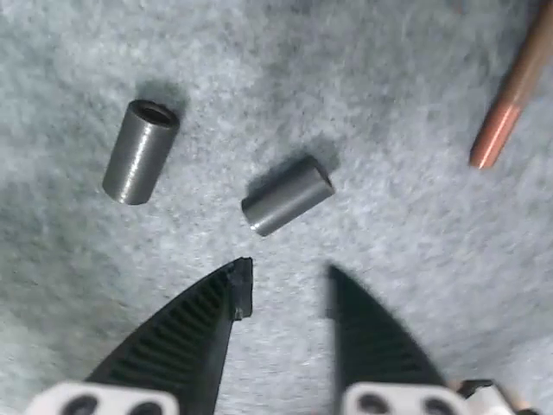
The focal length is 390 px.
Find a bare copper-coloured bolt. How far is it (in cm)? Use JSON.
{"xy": [510, 96], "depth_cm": 14.2}
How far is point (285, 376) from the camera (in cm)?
23.2
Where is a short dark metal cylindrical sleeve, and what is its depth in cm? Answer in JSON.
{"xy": [287, 194], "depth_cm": 15.8}
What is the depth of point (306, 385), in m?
0.24
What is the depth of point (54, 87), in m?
0.14
